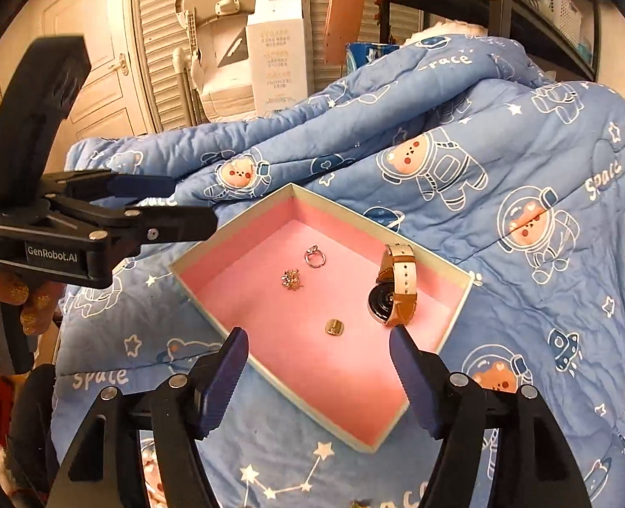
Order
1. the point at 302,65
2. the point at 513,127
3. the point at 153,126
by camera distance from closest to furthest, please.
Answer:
the point at 513,127 → the point at 302,65 → the point at 153,126

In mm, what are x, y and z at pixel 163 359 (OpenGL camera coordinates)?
(-129, -89, -183)

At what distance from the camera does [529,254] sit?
19.8cm

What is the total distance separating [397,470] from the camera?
0.122 meters

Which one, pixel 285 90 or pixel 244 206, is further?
pixel 285 90

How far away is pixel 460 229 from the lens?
0.240 metres

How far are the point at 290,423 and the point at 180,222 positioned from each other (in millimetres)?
146

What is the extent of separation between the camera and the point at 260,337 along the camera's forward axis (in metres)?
0.201

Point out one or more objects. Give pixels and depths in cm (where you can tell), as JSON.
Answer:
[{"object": "pink-lined box", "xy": [235, 226], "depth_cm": 23.2}, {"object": "silver ring", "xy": [314, 256]}, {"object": "white carton", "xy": [277, 48], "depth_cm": 39.1}, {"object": "blue bear-print quilt", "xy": [510, 187], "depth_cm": 19.3}, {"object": "sparkly brooch", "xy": [292, 278], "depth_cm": 23.0}, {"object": "tan-strapped watch", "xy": [394, 291]}]

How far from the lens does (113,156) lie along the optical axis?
0.252 metres

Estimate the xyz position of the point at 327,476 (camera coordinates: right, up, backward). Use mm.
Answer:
(8, -146, -125)

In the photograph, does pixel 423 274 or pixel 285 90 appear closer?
pixel 423 274

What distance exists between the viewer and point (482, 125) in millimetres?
184

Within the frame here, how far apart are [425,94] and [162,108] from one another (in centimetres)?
139.5

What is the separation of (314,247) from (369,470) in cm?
19.8

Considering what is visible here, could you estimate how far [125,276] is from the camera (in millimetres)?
231

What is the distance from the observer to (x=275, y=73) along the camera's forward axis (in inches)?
17.06

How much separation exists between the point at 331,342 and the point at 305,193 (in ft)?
0.480
